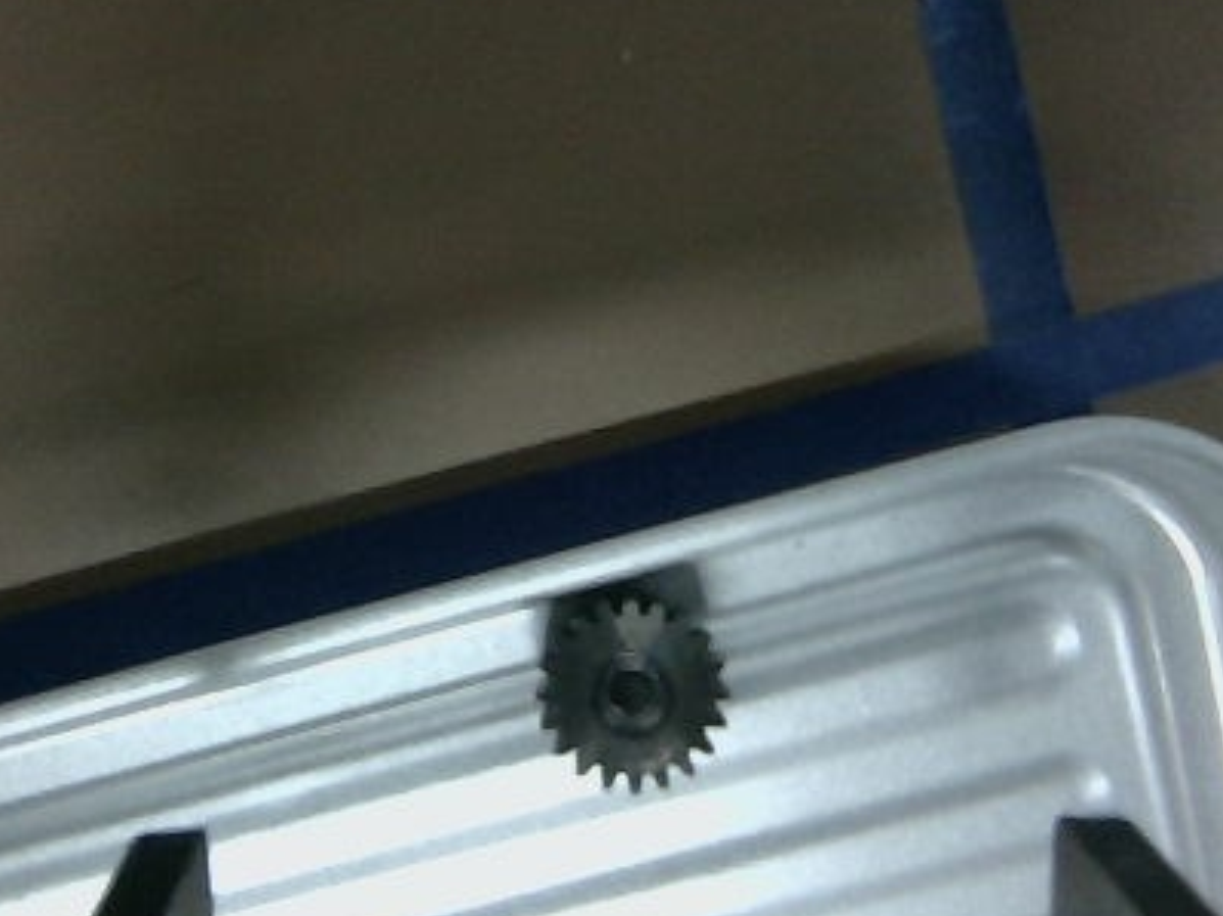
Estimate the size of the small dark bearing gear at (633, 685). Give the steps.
True span: about 2.0 cm
Edge pixels: (624, 772), (644, 592)
Span in pixels = sqrt((644 - 624)^2 + (772 - 592)^2) = 181 px
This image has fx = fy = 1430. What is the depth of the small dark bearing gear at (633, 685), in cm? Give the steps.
Depth = focal length * true span / span in pixels = 1430 * 2.0 / 181 = 15.8 cm
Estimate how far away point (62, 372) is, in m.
0.165
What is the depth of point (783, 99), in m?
0.163
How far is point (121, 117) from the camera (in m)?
0.162
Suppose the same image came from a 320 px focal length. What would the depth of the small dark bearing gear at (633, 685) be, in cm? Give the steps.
Depth = focal length * true span / span in pixels = 320 * 2.0 / 181 = 3.5 cm
